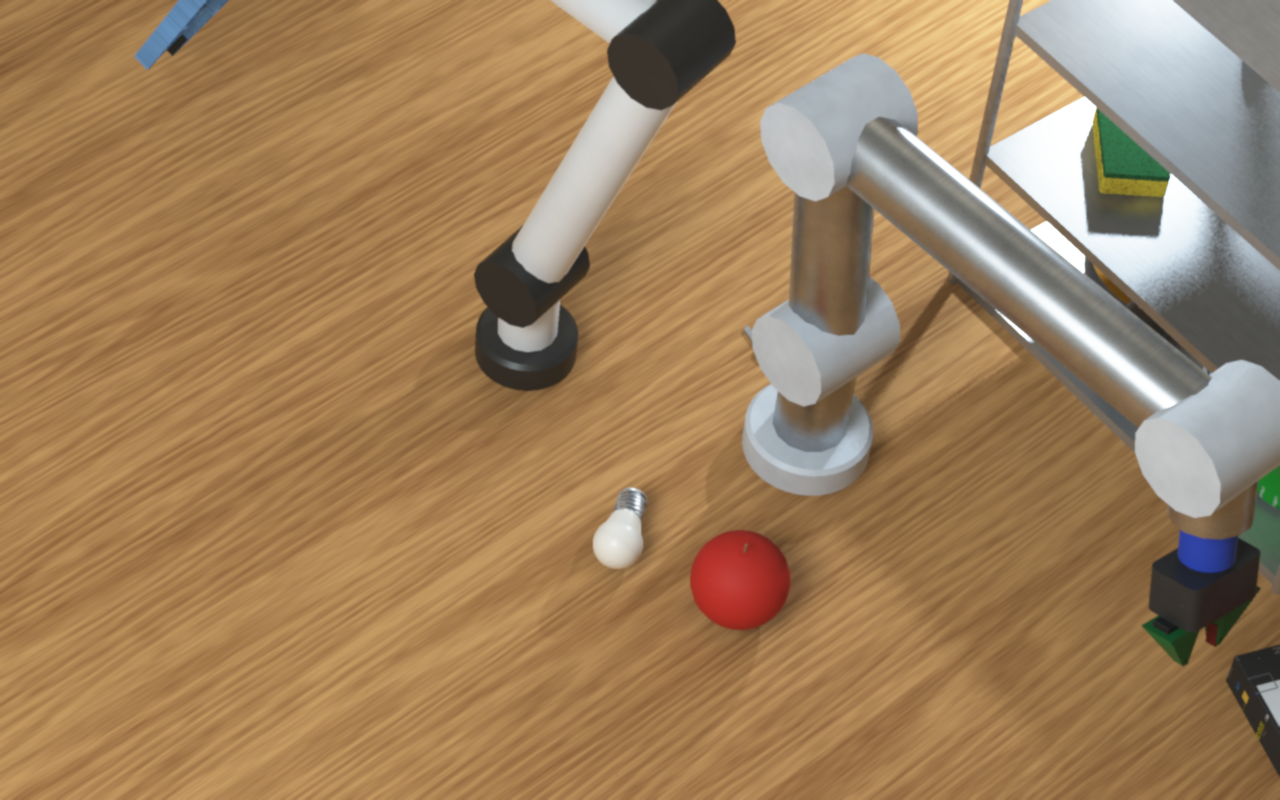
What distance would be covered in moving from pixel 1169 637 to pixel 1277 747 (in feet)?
0.762

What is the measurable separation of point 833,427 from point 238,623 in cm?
53.7

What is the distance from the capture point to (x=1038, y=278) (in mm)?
2558

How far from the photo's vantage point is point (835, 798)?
271.0cm

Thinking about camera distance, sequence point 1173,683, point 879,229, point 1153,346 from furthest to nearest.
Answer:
point 879,229, point 1173,683, point 1153,346

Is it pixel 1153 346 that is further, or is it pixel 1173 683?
pixel 1173 683

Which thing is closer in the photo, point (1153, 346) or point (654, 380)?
point (1153, 346)

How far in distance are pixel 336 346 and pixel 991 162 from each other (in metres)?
0.605

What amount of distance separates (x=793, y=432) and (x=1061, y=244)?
1.271 ft

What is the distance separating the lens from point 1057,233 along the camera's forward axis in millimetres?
3121

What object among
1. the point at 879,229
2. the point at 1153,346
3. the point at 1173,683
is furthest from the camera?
the point at 879,229

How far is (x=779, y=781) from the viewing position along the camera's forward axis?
271.7cm

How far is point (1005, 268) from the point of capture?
256.7 cm

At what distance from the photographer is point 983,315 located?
306.3cm

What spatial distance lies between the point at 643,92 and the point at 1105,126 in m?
0.545

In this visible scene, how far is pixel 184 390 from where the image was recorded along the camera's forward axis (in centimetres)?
293.1

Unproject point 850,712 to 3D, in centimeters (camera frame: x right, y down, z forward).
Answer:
(17.5, 25.9, 276.6)

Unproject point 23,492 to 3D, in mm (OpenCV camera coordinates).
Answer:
(-526, 79, 2845)

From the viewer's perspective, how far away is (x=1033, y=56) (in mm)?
3289

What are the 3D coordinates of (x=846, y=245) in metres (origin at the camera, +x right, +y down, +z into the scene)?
(0.168, -0.126, 2.712)

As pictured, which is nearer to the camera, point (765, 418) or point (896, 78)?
point (896, 78)

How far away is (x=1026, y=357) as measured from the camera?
9.954 feet

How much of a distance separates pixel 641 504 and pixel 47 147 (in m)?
0.690
